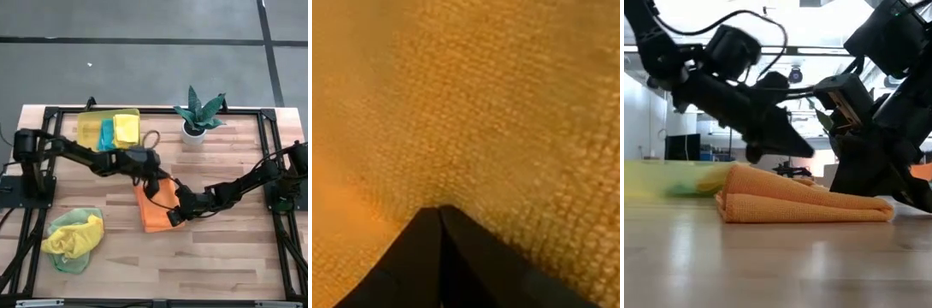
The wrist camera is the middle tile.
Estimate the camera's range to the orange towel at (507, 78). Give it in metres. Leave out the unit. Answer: 0.098
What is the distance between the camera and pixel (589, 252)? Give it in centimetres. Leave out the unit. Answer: 8.7
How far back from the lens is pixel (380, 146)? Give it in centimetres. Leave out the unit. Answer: 11.6
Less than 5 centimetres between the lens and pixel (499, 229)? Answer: nope
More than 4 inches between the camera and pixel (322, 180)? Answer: yep
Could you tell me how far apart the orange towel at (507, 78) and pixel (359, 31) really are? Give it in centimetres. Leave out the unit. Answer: 4.4
